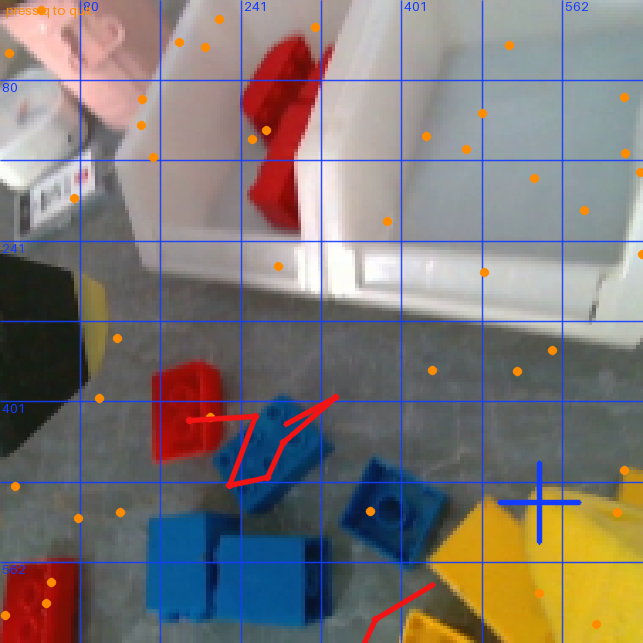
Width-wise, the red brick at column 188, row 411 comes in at 3.7 cm.
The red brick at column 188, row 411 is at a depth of 26.8 cm.
